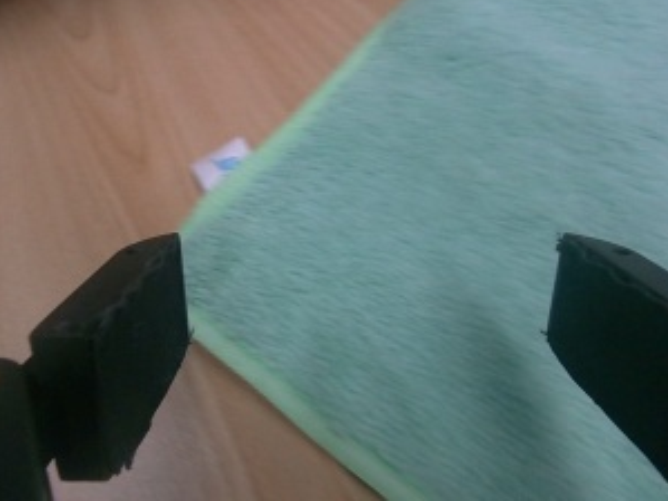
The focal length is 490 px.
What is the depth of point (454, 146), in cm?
16.0
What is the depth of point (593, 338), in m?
0.084
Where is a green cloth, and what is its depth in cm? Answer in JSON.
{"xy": [564, 99], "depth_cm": 16.4}
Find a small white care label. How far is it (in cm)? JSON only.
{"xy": [213, 168], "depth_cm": 16.9}
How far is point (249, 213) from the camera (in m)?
0.158
